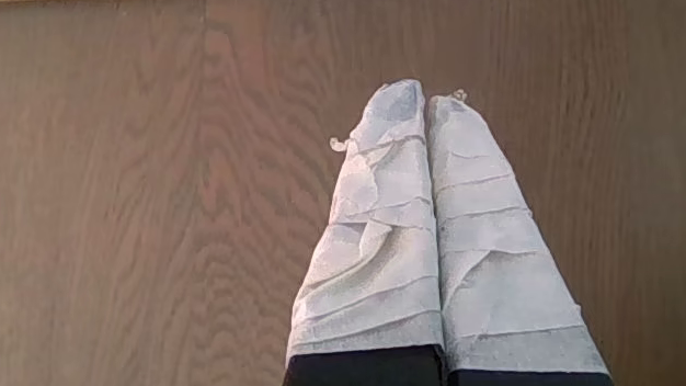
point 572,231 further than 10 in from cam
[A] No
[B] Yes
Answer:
B
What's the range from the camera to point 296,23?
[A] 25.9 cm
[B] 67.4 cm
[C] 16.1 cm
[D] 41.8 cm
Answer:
B
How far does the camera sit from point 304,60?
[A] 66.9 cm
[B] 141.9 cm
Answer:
A
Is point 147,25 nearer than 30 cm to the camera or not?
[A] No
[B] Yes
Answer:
A
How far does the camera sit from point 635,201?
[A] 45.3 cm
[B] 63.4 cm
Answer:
B
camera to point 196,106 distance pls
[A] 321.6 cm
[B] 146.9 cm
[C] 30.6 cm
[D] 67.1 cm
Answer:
D
